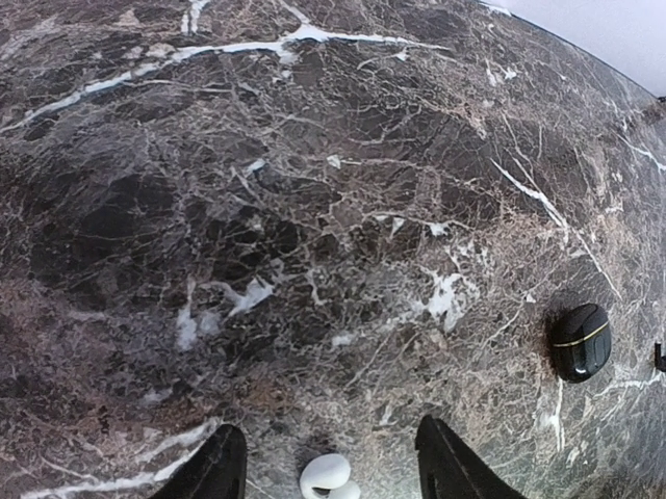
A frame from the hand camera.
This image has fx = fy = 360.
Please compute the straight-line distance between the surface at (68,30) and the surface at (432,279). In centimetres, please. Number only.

23.8

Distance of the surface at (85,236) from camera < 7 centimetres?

no

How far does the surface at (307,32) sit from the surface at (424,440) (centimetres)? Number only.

20.1

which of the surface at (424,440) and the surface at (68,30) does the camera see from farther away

surface at (68,30)

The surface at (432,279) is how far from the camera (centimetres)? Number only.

16.5

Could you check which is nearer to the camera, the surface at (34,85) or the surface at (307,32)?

surface at (34,85)

